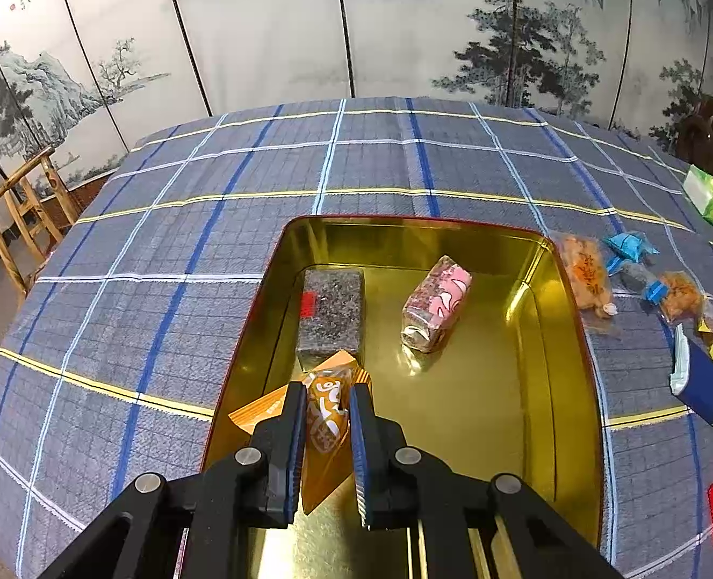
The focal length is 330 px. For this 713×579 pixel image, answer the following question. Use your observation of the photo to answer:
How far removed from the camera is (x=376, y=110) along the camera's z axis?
0.44 m

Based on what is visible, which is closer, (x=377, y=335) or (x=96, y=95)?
(x=377, y=335)

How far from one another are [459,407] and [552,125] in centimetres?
48.6

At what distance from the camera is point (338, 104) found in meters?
0.47

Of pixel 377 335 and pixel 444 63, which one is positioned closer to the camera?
pixel 377 335

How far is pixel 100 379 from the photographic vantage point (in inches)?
7.57

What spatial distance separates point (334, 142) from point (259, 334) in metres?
0.29

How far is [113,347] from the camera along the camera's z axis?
0.689 feet

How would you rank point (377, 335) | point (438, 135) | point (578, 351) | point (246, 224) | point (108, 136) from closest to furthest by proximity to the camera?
1. point (578, 351)
2. point (377, 335)
3. point (246, 224)
4. point (438, 135)
5. point (108, 136)

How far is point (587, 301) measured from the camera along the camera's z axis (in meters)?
0.20

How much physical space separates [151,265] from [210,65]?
94.1 centimetres

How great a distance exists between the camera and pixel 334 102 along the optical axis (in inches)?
18.67

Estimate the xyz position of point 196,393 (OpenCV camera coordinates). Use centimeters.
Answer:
(-10.2, 6.6, 18.6)

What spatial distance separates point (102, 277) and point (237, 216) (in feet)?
0.51

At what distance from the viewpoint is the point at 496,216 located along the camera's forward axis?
27.5 centimetres

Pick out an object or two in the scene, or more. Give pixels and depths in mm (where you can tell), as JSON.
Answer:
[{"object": "painted folding screen", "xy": [278, 24]}, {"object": "gold tin", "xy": [568, 320], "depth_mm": 159}, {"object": "orange snack packet", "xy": [326, 417], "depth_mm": 110}, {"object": "light wooden chair", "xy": [28, 207]}, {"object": "dark speckled bar", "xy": [332, 315], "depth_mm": 186}, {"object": "pink wrapped snack", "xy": [434, 304], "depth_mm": 180}]

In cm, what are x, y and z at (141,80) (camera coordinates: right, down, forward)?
(-75.3, -78.2, 83.1)

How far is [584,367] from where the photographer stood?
0.445 ft
